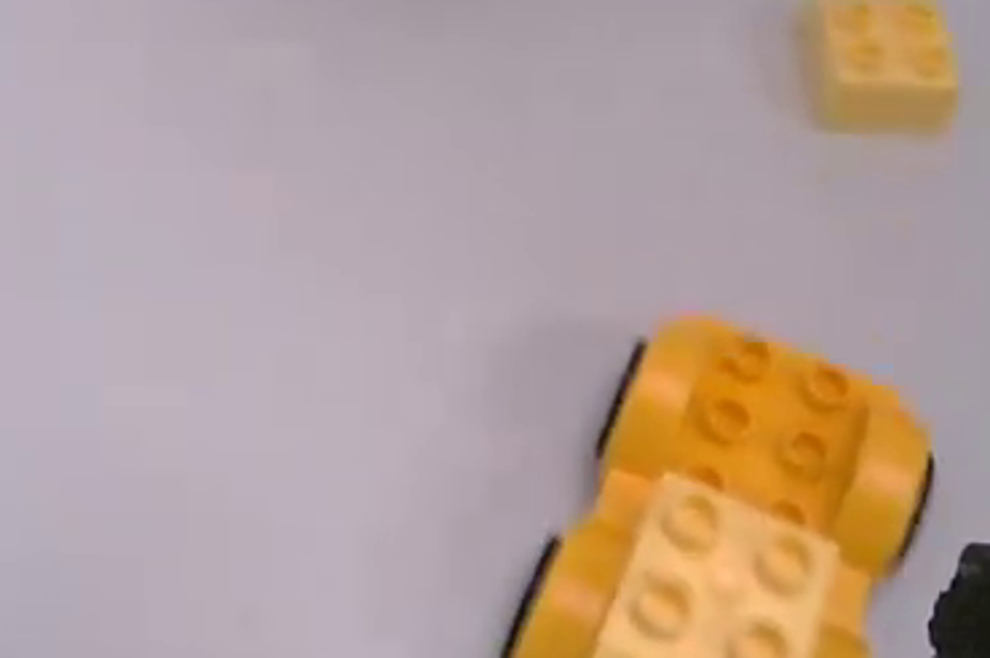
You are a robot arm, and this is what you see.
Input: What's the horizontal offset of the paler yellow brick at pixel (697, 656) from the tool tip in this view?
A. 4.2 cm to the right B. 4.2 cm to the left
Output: A
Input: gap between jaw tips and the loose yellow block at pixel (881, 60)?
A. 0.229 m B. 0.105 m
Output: A
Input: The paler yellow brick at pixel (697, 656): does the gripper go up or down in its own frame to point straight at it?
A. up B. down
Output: B
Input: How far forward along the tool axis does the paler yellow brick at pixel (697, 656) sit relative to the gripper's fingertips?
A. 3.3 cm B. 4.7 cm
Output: B
